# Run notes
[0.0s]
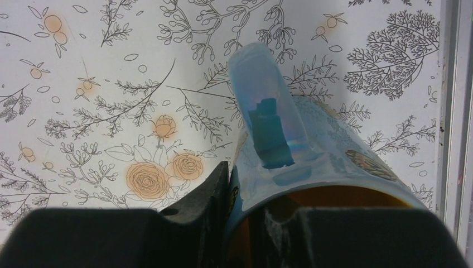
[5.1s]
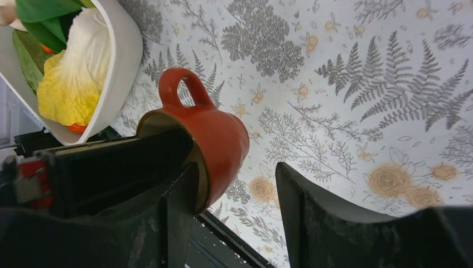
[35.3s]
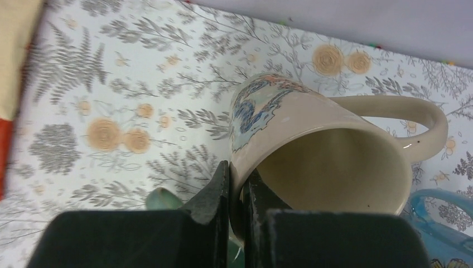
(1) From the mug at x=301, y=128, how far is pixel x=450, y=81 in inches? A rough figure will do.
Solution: 13
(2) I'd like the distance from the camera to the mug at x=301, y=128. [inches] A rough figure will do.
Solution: 4
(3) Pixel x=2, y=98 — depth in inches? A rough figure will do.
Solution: 10
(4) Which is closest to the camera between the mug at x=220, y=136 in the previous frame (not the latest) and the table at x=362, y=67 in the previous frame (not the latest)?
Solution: mug
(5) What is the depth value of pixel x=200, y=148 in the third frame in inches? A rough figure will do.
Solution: 12
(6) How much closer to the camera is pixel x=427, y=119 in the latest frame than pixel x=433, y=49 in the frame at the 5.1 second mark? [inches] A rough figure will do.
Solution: 4
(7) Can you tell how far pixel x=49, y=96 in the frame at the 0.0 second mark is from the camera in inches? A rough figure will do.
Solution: 8
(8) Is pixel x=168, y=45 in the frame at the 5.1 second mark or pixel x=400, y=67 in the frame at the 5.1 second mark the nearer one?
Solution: pixel x=400, y=67 in the frame at the 5.1 second mark
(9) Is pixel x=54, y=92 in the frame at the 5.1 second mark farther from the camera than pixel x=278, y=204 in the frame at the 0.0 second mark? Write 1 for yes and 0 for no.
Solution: 1
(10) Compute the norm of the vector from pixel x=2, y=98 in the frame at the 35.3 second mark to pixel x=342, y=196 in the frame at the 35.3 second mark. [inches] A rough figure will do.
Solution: 14
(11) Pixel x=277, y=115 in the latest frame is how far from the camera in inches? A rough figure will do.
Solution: 5
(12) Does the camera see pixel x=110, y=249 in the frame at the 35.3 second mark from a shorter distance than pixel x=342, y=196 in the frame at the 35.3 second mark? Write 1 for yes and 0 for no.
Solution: 1
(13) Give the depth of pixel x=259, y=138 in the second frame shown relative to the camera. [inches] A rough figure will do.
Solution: 14
